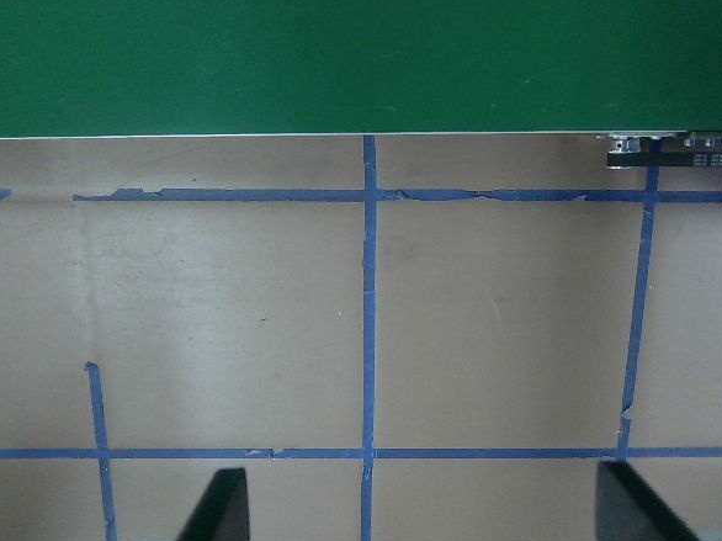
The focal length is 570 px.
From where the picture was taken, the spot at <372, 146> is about 18.6 in away.
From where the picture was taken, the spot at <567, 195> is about 18.9 in away.
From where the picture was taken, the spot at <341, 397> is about 20.5 in away.
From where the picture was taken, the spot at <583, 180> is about 18.8 in away.
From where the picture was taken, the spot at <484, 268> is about 19.4 in away.
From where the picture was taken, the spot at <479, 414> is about 20.6 in away.
